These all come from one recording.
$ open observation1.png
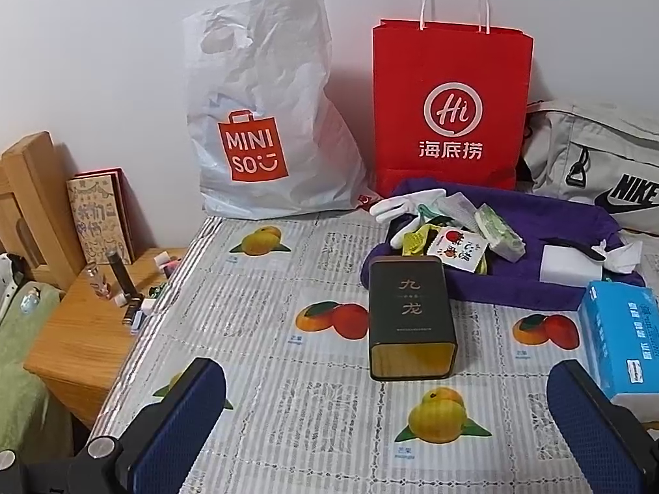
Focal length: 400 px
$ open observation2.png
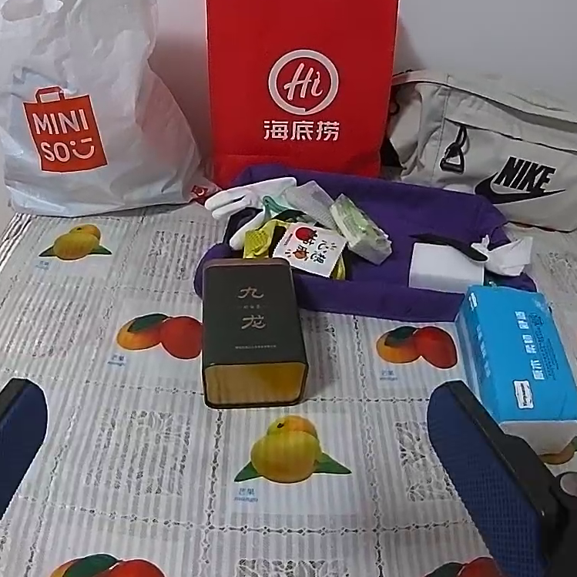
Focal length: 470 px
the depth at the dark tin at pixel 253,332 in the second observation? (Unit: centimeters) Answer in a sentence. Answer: The photo places the dark tin at pixel 253,332 in the second observation at a depth of 36.5 cm.
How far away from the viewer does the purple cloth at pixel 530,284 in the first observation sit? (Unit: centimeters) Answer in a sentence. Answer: Looking through the camera, the purple cloth at pixel 530,284 in the first observation is about 44.6 cm away.
